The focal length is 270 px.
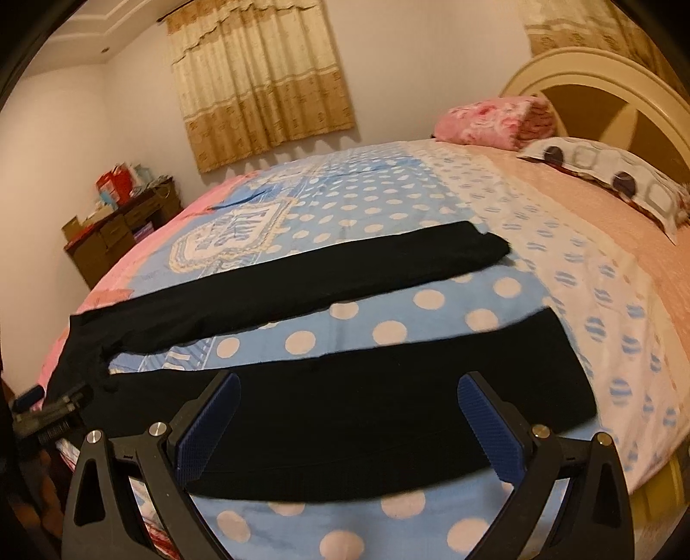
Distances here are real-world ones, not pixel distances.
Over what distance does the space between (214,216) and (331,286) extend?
64.6 cm

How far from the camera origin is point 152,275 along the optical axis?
50.8cm

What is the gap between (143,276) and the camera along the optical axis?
1.669 ft

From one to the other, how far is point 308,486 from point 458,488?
11.3 cm

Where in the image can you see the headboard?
(595, 94)

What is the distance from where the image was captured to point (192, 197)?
2296 mm

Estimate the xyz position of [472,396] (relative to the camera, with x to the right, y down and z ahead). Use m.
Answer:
(0.051, 0.041, 0.094)

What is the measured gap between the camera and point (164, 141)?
1864mm

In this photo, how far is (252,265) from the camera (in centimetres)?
41.8

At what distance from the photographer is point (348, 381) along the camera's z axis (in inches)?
8.59

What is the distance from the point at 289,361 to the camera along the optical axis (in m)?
0.245

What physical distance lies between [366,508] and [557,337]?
0.219m

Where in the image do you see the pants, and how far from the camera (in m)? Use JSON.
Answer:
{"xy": [366, 413], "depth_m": 0.195}

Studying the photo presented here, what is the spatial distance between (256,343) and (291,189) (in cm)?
62.8

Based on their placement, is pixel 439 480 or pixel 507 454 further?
pixel 439 480

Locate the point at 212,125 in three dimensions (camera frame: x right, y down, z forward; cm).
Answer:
(-122.5, -155.9, 181.4)

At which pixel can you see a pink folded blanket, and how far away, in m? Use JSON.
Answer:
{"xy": [492, 118], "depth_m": 0.842}

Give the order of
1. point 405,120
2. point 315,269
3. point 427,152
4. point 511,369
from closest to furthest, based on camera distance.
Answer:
1. point 511,369
2. point 315,269
3. point 427,152
4. point 405,120

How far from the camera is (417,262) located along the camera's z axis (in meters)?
0.323

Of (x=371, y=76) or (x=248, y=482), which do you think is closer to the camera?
(x=248, y=482)
